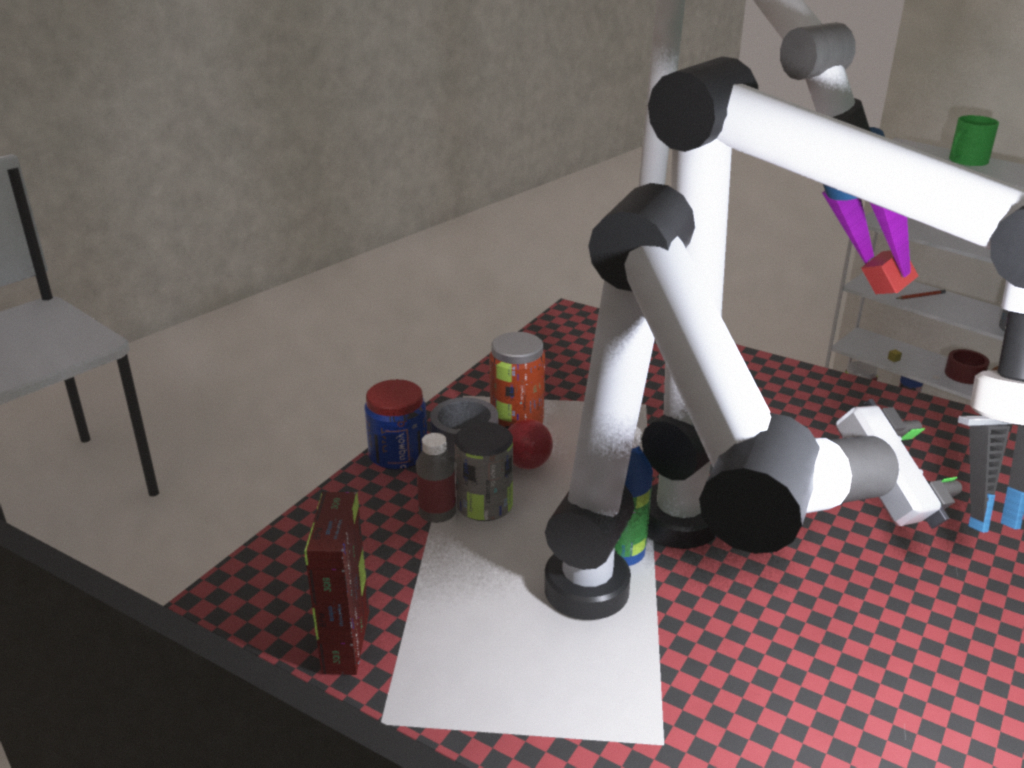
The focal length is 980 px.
Q1. In three-dimensional space, how far apart are the bottle at (436, 480) and the ball at (530, 444)?
1: 16 cm 2: 29 cm
A1. 1

Q2. distance from the box at (338, 582) to point (713, 18)?
1: 506 cm 2: 322 cm
A2. 1

Q3. For this photo, is the ball at (530, 444) or the box at (338, 582) closer to the camera?
1: the box 2: the ball
A3. 1

Q4. Does the cube at (886, 274) sit beyond the 50 cm mark from the camera?
1: No 2: Yes
A4. 2

Q5. Between the cube at (886, 274) and point (281, 486), how far is it?
1: 86 cm 2: 189 cm
A5. 2

Q6. Tell me which of the bottle at (436, 480) and point (713, 18) sits nearer to the lens.
1: the bottle at (436, 480) 2: point (713, 18)
A6. 1

Q7. Which is further off, point (357, 444) or point (614, 376)?
1: point (614, 376) 2: point (357, 444)
A7. 2

Q8. Depth reading at point (452, 421)?
1: 143 cm 2: 228 cm
A8. 1

